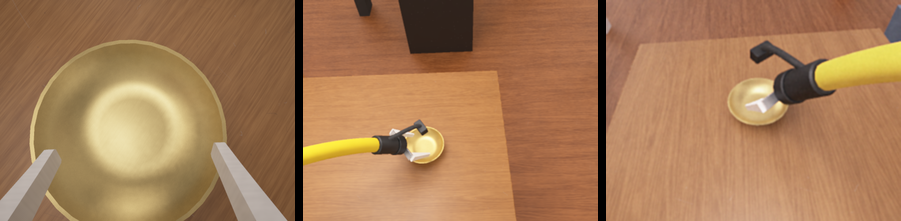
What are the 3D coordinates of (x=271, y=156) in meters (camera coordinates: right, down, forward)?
(0.116, 0.043, 0.148)

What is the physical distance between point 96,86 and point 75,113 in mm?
30

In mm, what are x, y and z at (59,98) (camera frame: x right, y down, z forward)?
(-73, -10, 131)

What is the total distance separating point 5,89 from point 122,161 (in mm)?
134

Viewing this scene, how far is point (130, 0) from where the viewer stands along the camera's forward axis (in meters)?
0.165

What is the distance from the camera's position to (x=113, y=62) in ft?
0.454

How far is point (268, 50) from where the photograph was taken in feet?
0.524

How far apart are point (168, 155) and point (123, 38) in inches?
4.82

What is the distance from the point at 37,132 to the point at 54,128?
0.042ft

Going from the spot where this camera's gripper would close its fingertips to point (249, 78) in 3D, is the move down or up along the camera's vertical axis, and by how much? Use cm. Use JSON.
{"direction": "up", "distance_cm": 5.7}

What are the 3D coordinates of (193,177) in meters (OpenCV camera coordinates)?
(0.037, 0.054, 0.128)

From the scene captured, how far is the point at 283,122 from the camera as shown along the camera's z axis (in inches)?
5.97

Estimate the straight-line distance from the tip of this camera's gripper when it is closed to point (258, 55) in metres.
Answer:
0.156

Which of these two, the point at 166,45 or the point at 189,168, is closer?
the point at 189,168

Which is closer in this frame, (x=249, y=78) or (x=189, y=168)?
(x=189, y=168)

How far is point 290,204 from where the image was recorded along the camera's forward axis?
143 mm

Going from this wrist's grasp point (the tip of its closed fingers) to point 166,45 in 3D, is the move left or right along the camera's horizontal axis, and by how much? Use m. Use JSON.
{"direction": "right", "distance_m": 0.027}

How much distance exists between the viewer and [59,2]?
16.4cm

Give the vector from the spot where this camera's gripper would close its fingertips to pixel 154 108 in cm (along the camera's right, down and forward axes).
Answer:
(1.4, -2.7, 5.1)

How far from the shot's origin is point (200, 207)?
14.3 cm

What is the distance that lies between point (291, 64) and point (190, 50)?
4.03 inches

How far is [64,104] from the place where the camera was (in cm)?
13.5

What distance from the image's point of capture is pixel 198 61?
0.158 metres

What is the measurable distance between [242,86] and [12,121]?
0.224 metres
